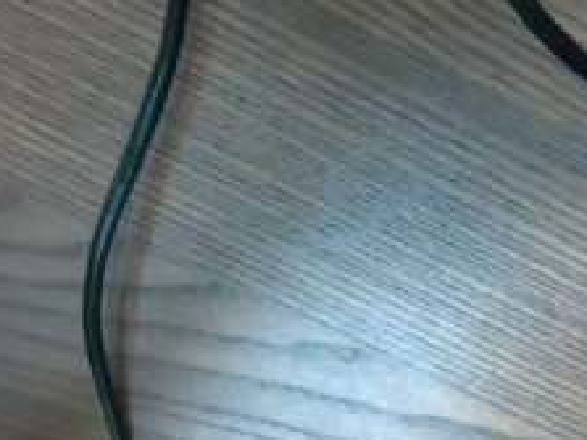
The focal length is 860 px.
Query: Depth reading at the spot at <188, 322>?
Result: about 276 mm
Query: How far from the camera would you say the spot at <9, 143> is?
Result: about 264 mm
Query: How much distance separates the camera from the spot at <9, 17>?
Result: about 246 mm
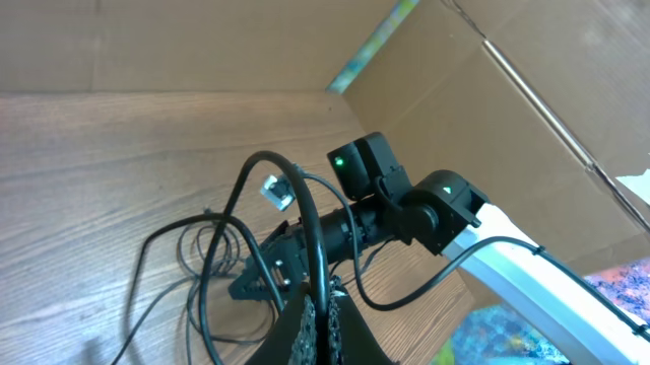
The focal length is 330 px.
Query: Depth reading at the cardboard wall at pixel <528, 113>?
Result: about 801 mm
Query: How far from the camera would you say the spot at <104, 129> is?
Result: about 609 mm
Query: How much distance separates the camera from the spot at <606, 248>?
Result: about 749 mm
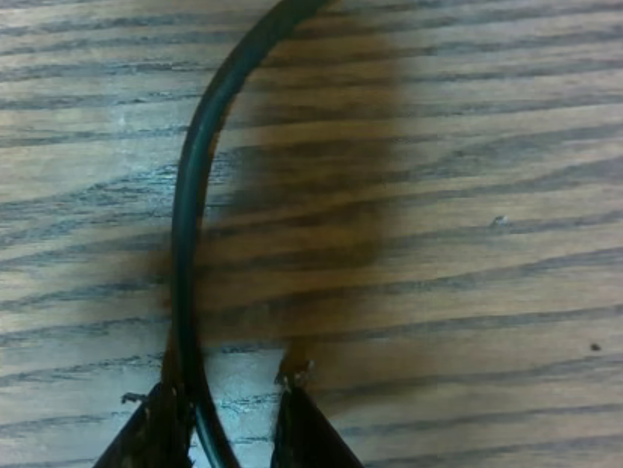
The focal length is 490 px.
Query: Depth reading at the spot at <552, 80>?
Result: about 83 mm
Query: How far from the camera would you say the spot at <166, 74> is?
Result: about 77 mm
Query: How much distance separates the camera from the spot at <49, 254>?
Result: about 83 mm
